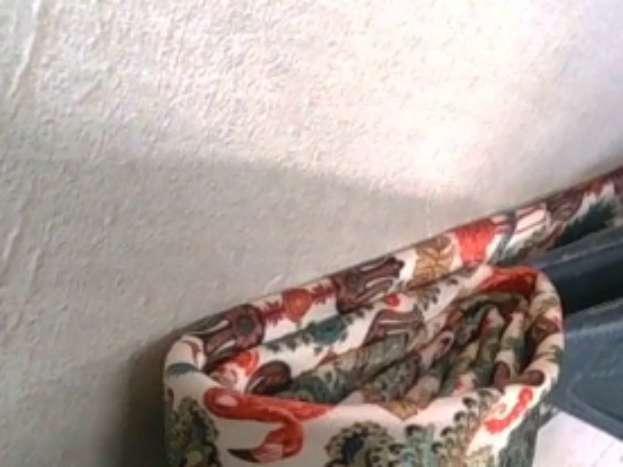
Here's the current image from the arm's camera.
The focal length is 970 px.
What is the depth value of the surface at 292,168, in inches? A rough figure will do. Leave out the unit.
6
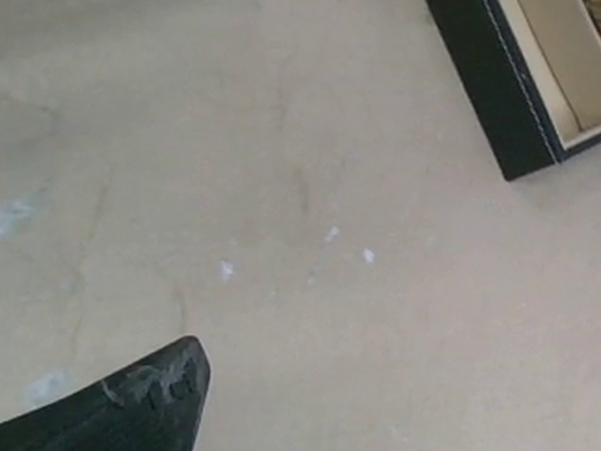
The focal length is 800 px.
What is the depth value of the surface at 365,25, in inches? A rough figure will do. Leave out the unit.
17
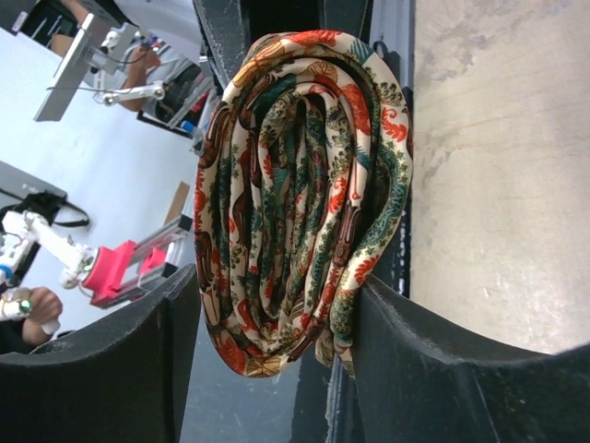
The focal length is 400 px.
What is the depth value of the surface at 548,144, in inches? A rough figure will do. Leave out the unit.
12
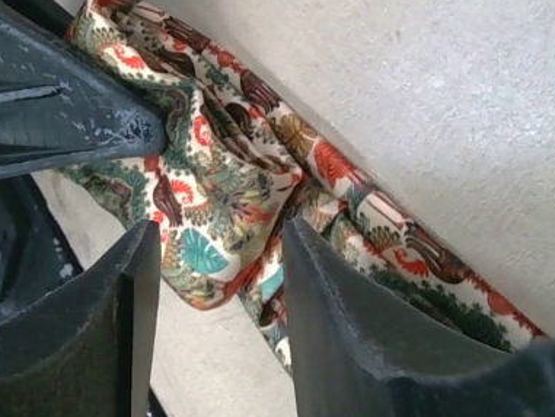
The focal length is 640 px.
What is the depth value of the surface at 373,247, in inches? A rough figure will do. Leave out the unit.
6
